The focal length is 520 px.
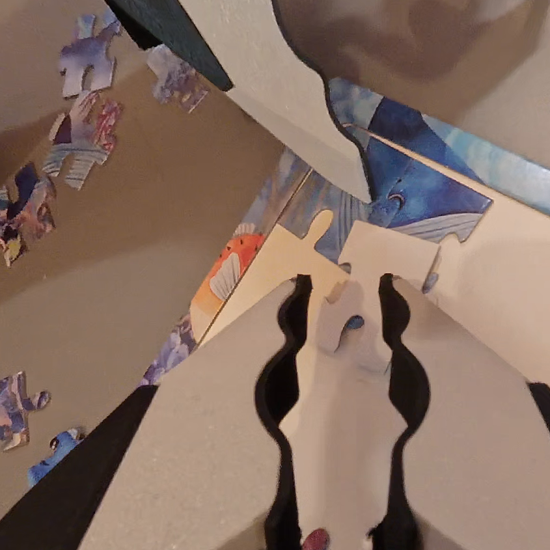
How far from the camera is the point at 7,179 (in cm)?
31.1

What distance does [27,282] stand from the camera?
280mm

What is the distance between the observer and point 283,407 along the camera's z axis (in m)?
0.105

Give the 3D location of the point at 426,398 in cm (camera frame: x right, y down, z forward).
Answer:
(2.7, 2.2, 8.8)

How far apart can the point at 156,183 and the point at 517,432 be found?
20.8 centimetres

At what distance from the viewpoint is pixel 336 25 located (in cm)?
22.5

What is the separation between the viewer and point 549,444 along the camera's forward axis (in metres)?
0.074

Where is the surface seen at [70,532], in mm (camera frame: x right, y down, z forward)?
(-26, 34, 69)

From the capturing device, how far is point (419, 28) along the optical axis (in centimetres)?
20.4

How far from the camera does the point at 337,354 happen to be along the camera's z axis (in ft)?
0.601

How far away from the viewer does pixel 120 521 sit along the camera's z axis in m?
0.070

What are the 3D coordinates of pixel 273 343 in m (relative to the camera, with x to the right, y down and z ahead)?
(0.001, 0.014, 0.103)

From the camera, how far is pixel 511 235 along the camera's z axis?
0.537 ft
